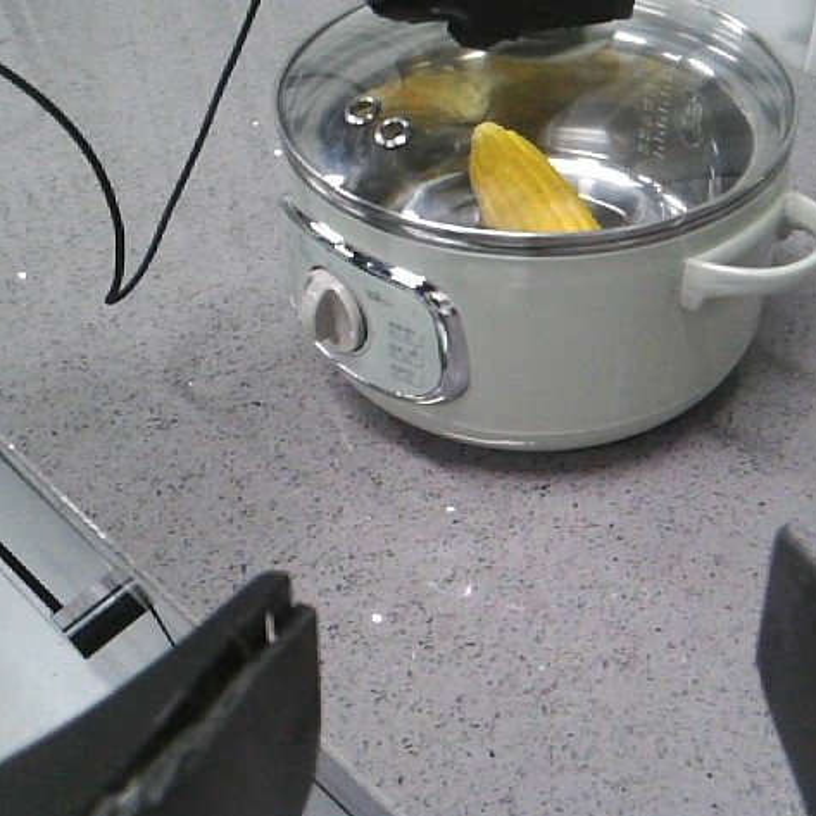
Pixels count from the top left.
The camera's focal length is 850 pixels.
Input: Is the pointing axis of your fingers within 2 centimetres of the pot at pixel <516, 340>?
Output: No
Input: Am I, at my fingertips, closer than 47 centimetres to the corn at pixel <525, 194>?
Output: Yes
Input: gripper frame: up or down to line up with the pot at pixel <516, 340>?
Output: Down
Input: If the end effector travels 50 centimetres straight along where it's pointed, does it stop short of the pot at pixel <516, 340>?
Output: No
